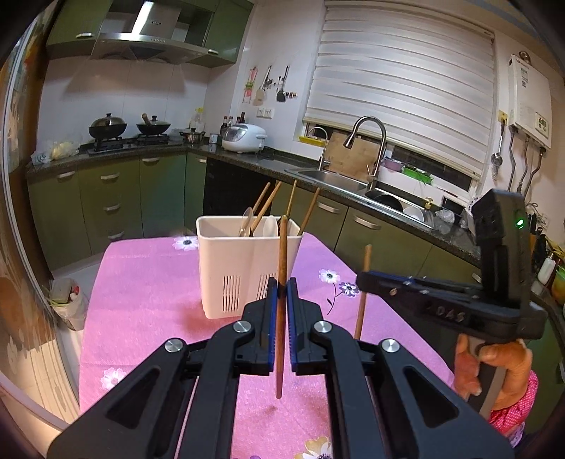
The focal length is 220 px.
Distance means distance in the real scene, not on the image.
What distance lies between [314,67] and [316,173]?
3.139 feet

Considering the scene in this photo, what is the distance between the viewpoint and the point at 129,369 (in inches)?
7.64

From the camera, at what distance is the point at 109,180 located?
1.071 m

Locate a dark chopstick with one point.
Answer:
[281, 282]

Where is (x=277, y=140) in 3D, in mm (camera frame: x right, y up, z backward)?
(-29, 745, -1677)

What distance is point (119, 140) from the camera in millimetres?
1205

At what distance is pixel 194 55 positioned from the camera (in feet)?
4.060

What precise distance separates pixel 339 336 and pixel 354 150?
1.470 meters

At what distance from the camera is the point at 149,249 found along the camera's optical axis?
44.2cm

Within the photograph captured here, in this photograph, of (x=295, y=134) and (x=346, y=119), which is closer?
(x=346, y=119)

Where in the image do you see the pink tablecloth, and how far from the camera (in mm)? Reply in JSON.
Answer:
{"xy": [141, 300], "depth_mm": 311}

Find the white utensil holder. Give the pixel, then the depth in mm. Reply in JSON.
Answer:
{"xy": [244, 268], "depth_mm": 288}

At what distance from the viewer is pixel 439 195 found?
3.537 ft

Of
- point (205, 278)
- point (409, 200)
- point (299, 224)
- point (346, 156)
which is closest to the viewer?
point (205, 278)

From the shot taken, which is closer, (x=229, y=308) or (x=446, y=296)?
(x=446, y=296)

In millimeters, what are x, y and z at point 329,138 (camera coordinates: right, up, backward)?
(366, 693, -1496)

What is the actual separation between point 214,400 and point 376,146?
1519 millimetres

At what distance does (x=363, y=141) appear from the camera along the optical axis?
1316 millimetres

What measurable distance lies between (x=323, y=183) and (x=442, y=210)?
28.74 inches

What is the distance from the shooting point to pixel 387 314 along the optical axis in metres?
0.400
